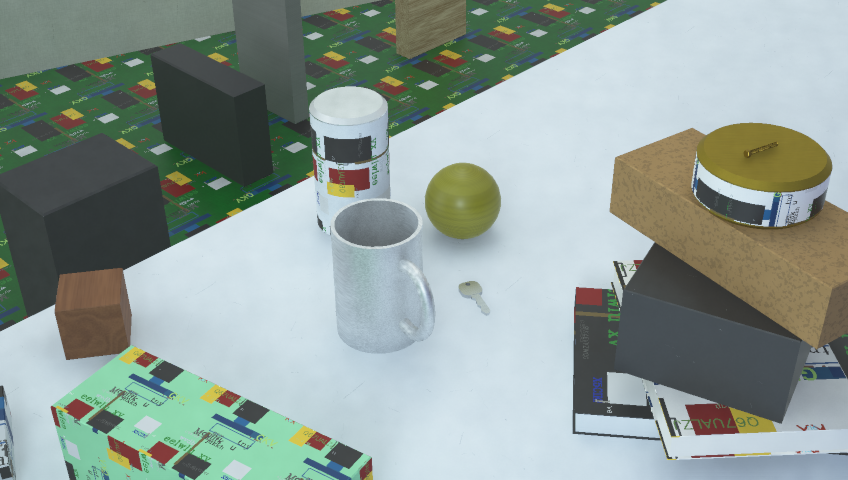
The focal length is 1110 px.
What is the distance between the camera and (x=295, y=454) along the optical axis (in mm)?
667

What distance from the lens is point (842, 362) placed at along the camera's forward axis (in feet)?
2.65

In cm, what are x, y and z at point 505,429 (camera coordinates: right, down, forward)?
(5.7, 13.3, 78.2)

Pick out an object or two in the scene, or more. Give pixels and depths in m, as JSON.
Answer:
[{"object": "key", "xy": [474, 294], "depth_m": 0.907}, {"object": "ball", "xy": [462, 200], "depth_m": 0.934}]

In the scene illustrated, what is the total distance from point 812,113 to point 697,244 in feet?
1.65

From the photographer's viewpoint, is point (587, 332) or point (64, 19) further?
point (64, 19)

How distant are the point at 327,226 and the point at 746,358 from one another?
1.317 feet

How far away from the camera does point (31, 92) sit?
330.3 cm

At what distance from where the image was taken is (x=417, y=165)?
1.08 meters

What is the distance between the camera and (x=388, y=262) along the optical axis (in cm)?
80.4

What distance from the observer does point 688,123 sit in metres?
1.15

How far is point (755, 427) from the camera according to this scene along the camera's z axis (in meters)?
0.72

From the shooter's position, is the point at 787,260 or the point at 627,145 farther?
the point at 627,145

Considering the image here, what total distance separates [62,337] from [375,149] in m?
0.29

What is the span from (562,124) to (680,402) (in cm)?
46.9

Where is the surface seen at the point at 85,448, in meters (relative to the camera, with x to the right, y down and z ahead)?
(-0.215, 0.132, 0.706)

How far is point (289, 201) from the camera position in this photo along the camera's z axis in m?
1.03

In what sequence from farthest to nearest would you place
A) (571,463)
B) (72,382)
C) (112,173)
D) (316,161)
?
(112,173)
(316,161)
(72,382)
(571,463)
